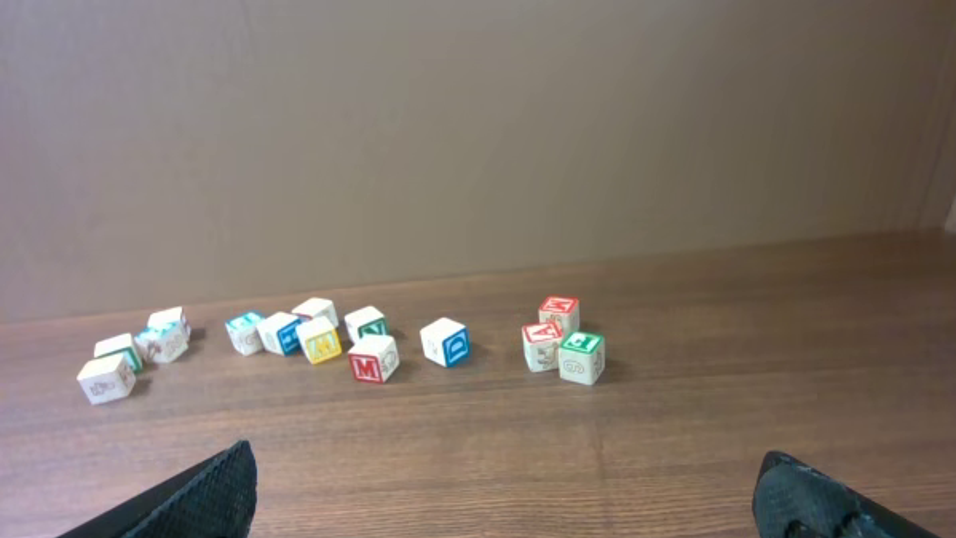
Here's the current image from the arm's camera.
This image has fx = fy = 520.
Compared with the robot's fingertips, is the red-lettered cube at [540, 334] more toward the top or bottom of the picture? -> The red-lettered cube at [540, 334] is closer to the top edge than the robot's fingertips.
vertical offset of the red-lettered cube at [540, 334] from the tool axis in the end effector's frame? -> Go 0.151 m down.
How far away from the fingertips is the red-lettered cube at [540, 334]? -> Around 0.351 m to the red-lettered cube at [540, 334].
